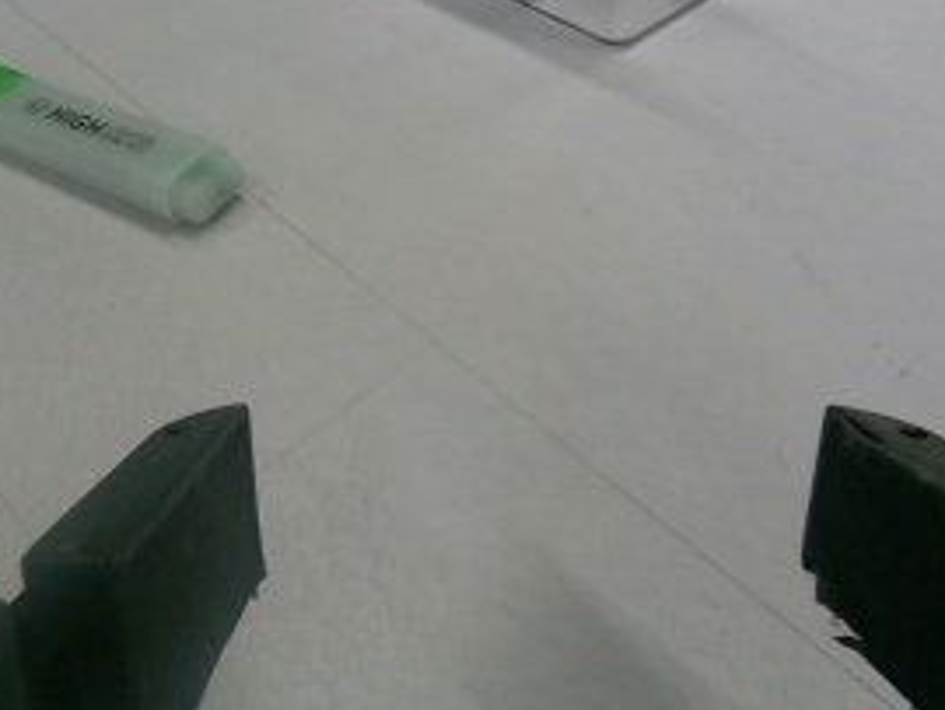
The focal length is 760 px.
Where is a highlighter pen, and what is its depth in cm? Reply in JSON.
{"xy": [159, 169], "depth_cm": 19.4}
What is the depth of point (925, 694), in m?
0.078
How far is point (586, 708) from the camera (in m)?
0.133
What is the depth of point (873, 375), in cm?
17.6
